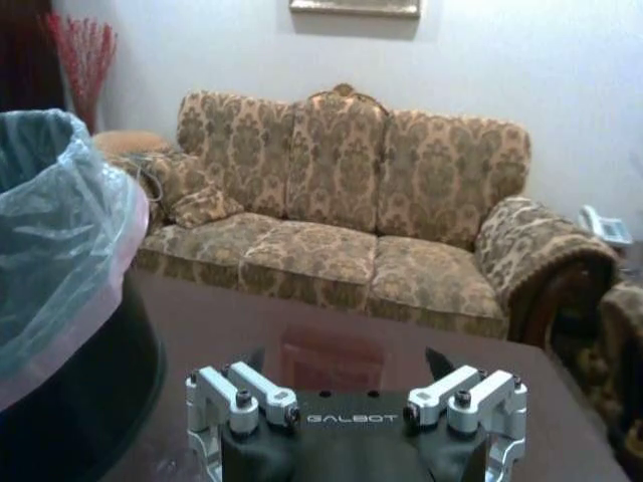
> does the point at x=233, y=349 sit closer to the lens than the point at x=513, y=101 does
Yep
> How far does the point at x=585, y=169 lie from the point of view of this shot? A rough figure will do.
Looks like 1.9 m.
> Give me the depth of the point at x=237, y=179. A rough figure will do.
It's about 2.0 m away.
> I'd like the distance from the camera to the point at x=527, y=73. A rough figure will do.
1.9 m, roughly.
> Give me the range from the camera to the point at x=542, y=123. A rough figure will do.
Roughly 1.9 m.
